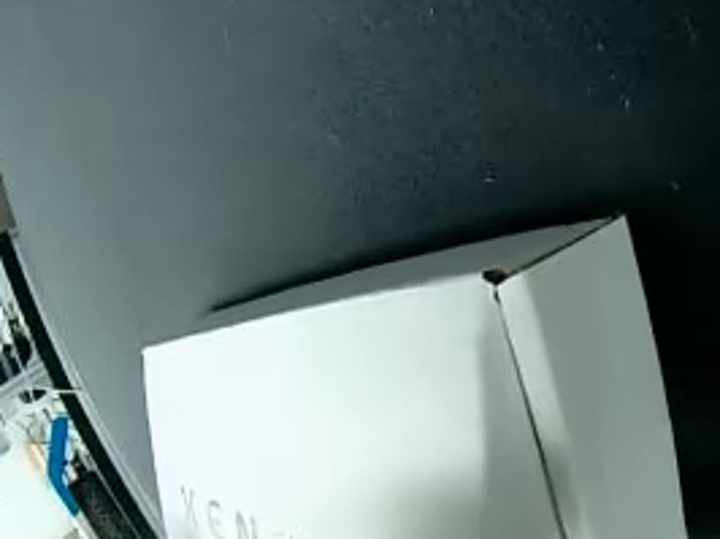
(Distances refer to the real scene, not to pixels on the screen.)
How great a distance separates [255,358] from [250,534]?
0.173 feet

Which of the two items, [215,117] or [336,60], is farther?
[215,117]

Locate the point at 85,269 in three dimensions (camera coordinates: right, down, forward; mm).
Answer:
(-223, -13, 428)

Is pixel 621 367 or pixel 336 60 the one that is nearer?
pixel 621 367

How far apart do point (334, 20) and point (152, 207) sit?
16.2 centimetres

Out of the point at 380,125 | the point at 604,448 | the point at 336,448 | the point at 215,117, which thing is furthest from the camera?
the point at 215,117

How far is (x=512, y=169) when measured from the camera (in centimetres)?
11.6

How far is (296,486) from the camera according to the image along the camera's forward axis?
123 millimetres

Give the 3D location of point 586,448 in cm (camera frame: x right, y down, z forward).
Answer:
(3.7, 2.9, 8.5)

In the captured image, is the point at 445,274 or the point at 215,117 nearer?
the point at 445,274

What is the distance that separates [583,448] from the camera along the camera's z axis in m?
0.085

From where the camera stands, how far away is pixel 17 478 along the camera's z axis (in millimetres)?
2757

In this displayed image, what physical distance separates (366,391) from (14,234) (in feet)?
4.567

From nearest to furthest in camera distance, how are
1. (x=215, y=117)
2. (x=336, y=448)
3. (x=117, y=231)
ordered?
(x=336, y=448)
(x=215, y=117)
(x=117, y=231)

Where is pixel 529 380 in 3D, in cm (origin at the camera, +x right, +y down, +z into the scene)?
(2.6, 1.7, 8.3)

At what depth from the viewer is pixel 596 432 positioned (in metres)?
0.087

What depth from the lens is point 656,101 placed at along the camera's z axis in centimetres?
8.9

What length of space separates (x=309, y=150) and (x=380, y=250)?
0.038 m

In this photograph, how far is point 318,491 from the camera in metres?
0.116

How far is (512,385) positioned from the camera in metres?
0.084

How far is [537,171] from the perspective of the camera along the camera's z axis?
11.2 cm

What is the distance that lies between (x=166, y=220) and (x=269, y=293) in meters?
0.086

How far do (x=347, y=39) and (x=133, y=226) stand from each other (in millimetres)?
203
